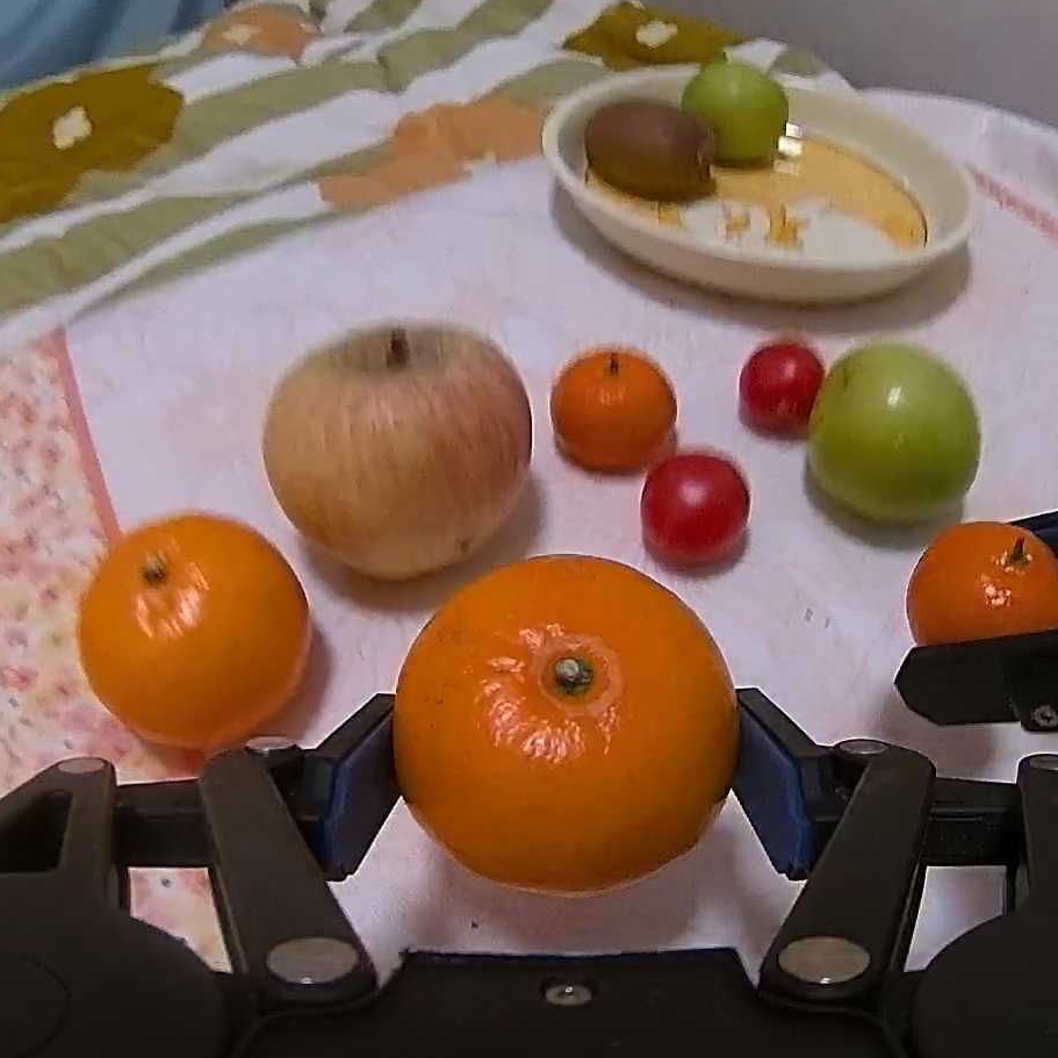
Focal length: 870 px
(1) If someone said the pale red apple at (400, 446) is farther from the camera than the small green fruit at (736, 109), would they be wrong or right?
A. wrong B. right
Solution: A. wrong
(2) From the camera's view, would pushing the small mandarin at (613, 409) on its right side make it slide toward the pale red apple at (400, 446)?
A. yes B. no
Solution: A. yes
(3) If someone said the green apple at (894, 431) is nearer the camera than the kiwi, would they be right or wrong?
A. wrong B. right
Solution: B. right
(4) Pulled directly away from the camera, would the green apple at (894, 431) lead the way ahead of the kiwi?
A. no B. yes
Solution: A. no
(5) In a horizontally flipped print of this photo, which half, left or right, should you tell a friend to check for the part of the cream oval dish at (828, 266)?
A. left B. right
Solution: A. left
